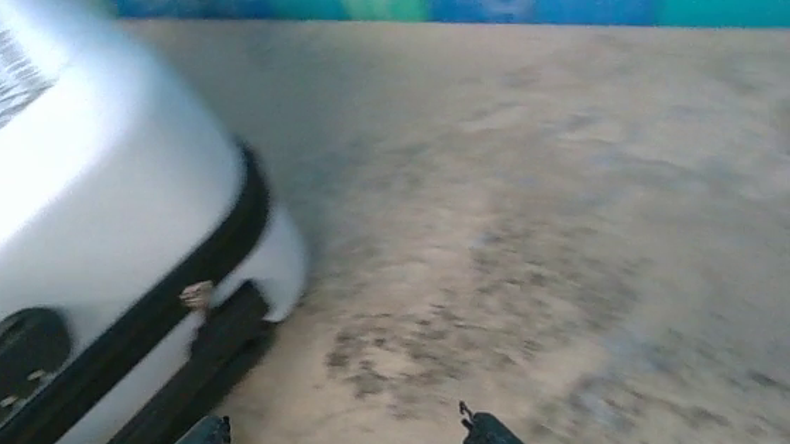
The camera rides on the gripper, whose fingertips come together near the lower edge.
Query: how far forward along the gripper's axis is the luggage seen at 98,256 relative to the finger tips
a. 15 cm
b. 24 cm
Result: a. 15 cm
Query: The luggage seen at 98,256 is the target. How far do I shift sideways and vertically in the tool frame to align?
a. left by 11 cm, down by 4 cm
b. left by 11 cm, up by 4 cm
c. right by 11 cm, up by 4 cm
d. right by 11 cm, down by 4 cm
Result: a. left by 11 cm, down by 4 cm
